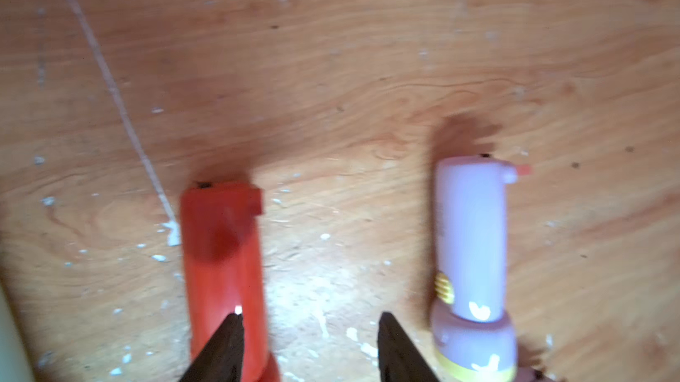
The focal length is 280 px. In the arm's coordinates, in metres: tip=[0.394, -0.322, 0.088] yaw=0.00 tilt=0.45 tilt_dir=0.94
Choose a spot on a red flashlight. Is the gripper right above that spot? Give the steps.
Red flashlight: pixel (222, 268)
Where the gripper would land: (275, 248)
Error right in the picture ≈ -0.029 m
Error up in the picture ≈ 0.005 m, ignoring height (the point only appears below the landing spot because of the viewpoint)
Picture right, in the arm's axes = (cos(yaw), sin(yaw)) = (cos(0.00), sin(0.00)) = (1.000, 0.000)
Picture up, in the arm's axes = (-sin(yaw), cos(yaw)) = (0.000, 1.000)
Move = error right · picture right + error up · picture up = -0.029 · (1.000, 0.000) + 0.005 · (0.000, 1.000) = (-0.029, 0.005) m
New position = tip + move = (0.394, -0.322) + (-0.029, 0.005) = (0.365, -0.317) m
Distance to move = √((-0.029)² + 0.005²) = 0.029 m
Lined up (within 0.02 m)? 0.029 ≥ 0.02, so no
